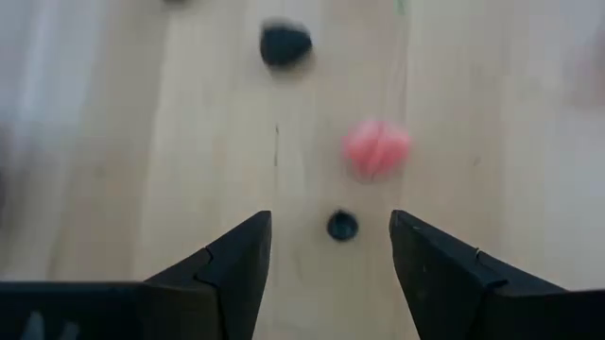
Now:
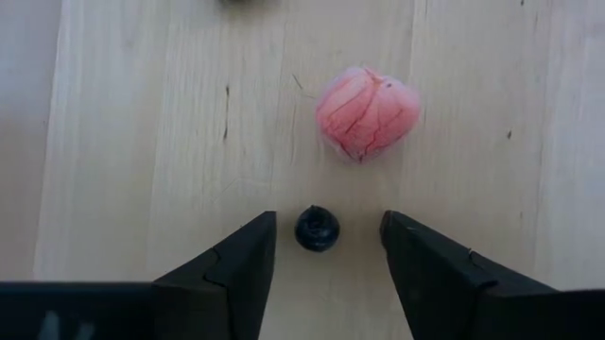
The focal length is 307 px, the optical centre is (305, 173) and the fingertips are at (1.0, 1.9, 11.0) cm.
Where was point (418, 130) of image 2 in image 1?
[412, 158]
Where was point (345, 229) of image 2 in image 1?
[363, 225]
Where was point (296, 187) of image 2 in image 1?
[327, 196]
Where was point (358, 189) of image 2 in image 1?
[371, 198]
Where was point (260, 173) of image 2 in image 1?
[302, 187]
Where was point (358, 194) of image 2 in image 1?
[371, 201]
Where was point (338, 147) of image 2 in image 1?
[358, 169]
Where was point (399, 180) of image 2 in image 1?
[400, 192]
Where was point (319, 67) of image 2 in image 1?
[341, 113]
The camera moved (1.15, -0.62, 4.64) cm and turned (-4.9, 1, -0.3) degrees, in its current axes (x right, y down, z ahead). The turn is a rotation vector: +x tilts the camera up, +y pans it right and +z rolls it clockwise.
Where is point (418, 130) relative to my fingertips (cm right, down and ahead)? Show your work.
Same point in image 1: (412, 158)
Lens distortion: small
With the camera's turn undone = (412, 158) rotated by (4.9, -1, 0.3) degrees = (407, 132)
Parallax in x = 407 - 418 = -11 px
Pixels from centre = 407 - 305 = 102 px
Depth = (focal length * move right - pixels from centre * move ahead) / parallax = (307 * 1.15 - 102 * 4.64) / (-11) = (353.05 - 473.28) / (-11) = -120.23 / (-11) = 10.9 cm
Right of the camera = (x - centre x) * depth / focal length = (418 - 305) * 10.9 / 307 = 4.0 cm
Down from the camera = (y - centre y) * depth / focal length = (130 - 173) * 10.9 / 307 = -1.5 cm
Offset = (right, down, depth) - fingertips = (4.0, -1.5, 10.9) - (1.0, 1.9, 11.0) = (3.0, -3.4, -0.1) cm
Between the fingers? no
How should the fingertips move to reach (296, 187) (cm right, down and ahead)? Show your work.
Same point in image 1: (327, 196)
Lens distortion: small
With the camera's turn undone = (327, 196) rotated by (4.9, -1, 0.3) degrees = (322, 170)
Parallax in x = 322 - 296 = 26 px
Pixels from centre = 322 - 305 = 17 px
Depth = (focal length * move right - pixels from centre * move ahead) / parallax = (307 * 1.15 - 17 * 4.64) / 26 = (353.05 - 78.88) / 26 = 274.17 / 26 = 10.5 cm
Right of the camera = (x - centre x) * depth / focal length = (296 - 305) * 10.5 / 307 = -0.3 cm
Down from the camera = (y - centre y) * depth / focal length = (187 - 173) * 10.5 / 307 = 0.5 cm
Offset = (right, down, depth) - fingertips = (-0.3, 0.5, 10.5) - (1.0, 1.9, 11.0) = (-1.3, -1.4, -0.5) cm
Between the fingers? maybe
